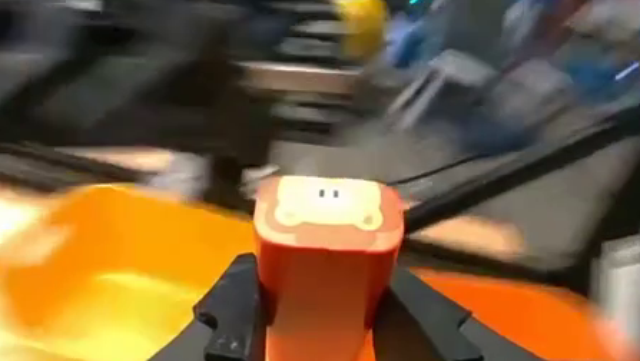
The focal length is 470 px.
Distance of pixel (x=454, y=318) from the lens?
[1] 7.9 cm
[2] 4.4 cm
[1]

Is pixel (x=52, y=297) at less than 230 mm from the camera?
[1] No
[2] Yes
[1]

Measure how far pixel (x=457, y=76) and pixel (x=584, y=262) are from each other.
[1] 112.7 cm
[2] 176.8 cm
[2]

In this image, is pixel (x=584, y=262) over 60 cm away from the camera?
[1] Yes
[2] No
[2]

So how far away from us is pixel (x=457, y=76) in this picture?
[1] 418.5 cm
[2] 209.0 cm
[2]

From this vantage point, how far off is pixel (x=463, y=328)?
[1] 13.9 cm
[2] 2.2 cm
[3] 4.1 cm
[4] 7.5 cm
[4]

